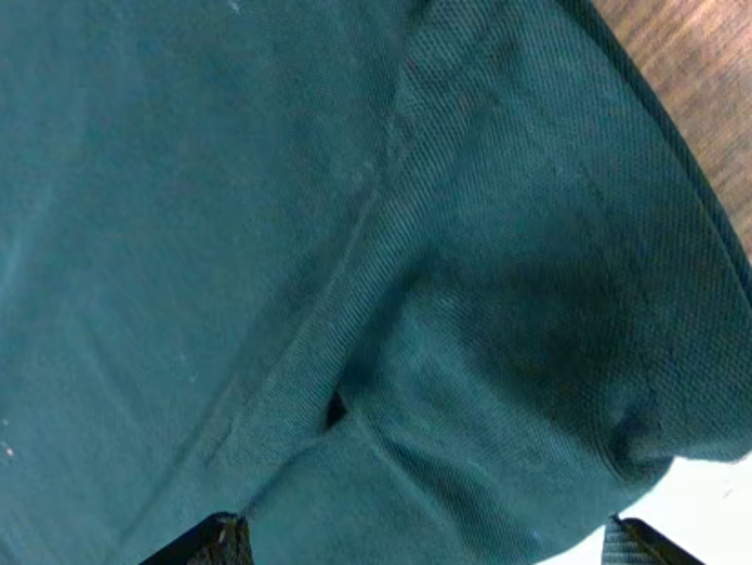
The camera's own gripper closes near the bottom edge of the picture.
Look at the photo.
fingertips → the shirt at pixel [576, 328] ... 5.1 centimeters
